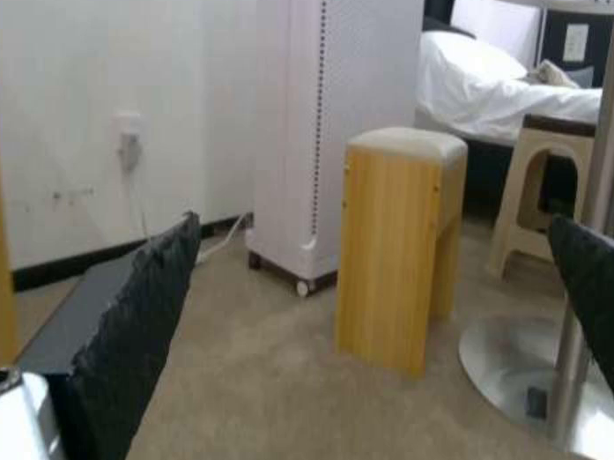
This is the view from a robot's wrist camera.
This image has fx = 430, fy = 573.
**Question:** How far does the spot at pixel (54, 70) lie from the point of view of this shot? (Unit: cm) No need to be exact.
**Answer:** 130

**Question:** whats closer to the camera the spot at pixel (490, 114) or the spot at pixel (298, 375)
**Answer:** spot at pixel (298, 375)

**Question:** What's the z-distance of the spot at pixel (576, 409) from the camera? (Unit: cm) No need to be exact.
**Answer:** 92

